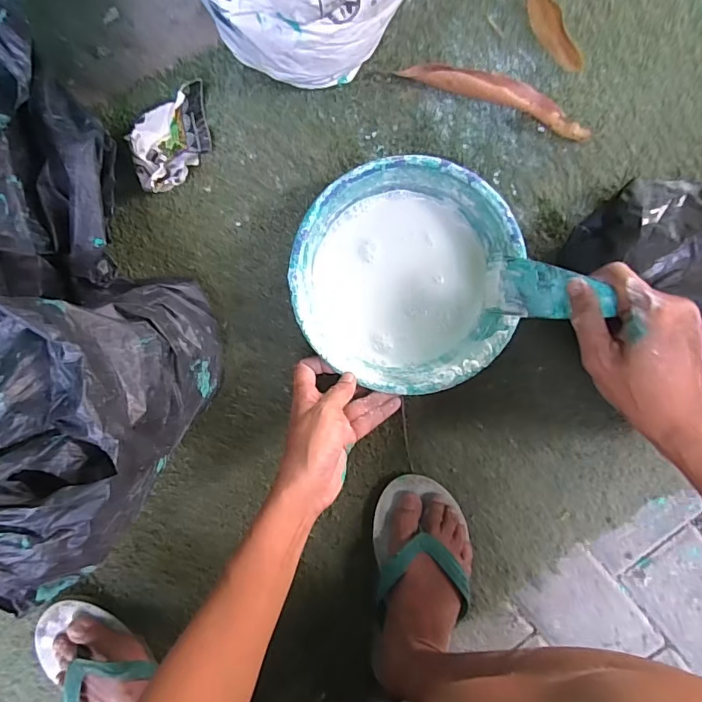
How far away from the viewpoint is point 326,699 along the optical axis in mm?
516

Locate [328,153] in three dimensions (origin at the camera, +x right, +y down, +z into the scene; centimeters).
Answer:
(-2.3, -18.9, 47.4)

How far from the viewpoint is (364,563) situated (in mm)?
500

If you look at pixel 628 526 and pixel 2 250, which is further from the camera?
pixel 628 526

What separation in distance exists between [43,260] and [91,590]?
359 mm

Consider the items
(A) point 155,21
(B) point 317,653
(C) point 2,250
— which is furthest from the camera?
(B) point 317,653

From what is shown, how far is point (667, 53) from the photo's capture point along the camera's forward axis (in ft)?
1.626

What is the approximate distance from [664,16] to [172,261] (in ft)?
1.718

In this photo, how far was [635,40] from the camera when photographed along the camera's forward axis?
0.491m

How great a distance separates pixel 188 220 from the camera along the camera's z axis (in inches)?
18.22

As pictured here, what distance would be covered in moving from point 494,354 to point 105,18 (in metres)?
0.473

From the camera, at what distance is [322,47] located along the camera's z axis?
1.358 feet

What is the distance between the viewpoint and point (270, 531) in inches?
13.03

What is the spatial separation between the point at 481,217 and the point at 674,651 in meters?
0.540

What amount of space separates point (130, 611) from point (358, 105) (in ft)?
1.889

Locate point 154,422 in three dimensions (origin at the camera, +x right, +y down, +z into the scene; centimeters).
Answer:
(-13.5, 5.0, 31.5)

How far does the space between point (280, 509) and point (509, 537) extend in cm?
30.3

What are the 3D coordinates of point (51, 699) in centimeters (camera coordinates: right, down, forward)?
(-34.0, 39.7, 49.6)

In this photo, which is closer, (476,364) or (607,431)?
(476,364)

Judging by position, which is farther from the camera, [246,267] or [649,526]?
[649,526]

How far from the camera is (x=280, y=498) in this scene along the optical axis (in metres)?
0.340

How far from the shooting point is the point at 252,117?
1.513 feet

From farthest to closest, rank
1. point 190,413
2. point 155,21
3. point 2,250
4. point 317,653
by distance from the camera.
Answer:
point 317,653
point 155,21
point 190,413
point 2,250
